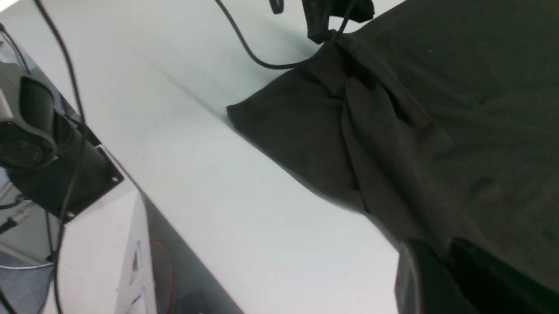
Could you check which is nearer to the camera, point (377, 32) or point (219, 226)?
Point (219, 226).

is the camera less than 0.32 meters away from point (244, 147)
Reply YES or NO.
NO.

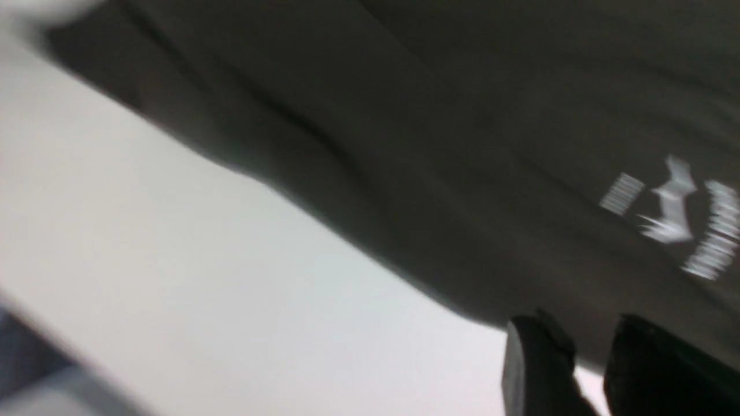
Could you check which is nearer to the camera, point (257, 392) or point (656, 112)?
Point (257, 392).

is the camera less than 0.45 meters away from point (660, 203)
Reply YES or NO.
YES.

